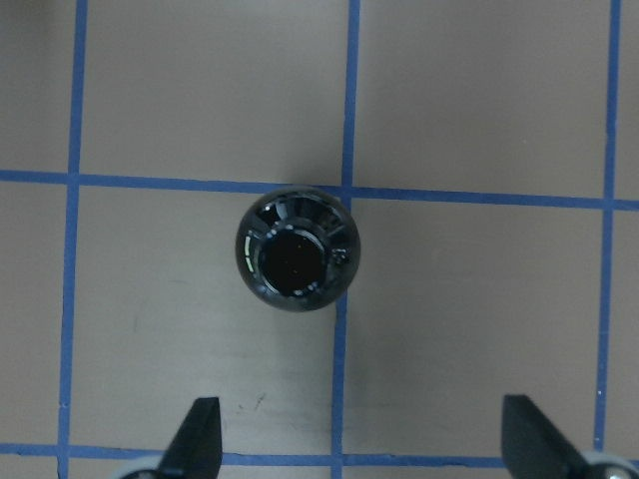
From the viewpoint of this photo, point column 358, row 322 is 41 centimetres away.
Relative to the camera, point column 608, row 238 sits at a depth of 42 centimetres.
The range from the camera to point column 312, row 196 is 26 centimetres.
Along the camera's viewing axis, point column 267, row 321 is 41 centimetres out.
The range from the camera to point column 573, row 76 is 42 centimetres.
The direct distance between point column 312, row 196 and point column 275, row 117 works out to 18 centimetres.
In the real scene, point column 608, row 238 and point column 267, row 321 are separated by 32 centimetres, point to point.
The camera's distance to point column 275, row 117 comes out to 41 centimetres.
